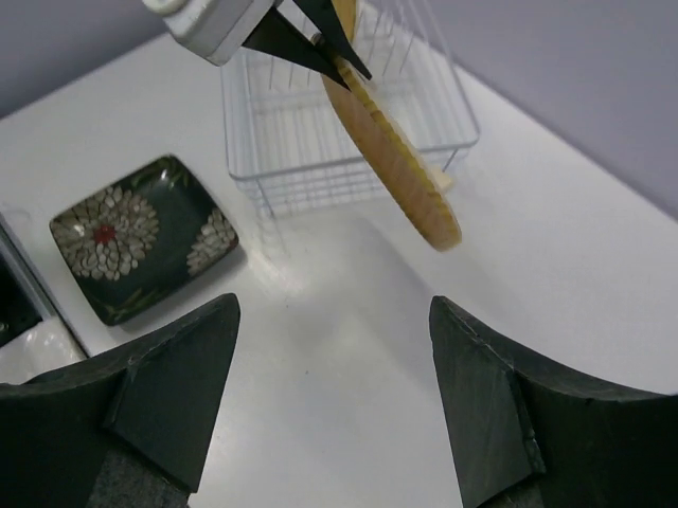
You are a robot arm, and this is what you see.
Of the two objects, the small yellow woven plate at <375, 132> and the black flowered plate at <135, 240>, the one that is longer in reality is the black flowered plate.
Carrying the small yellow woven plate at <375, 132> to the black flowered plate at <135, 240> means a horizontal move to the left in the frame.
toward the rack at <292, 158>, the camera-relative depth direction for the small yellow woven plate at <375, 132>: farther
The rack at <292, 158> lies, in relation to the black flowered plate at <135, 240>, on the right side of it in the image.
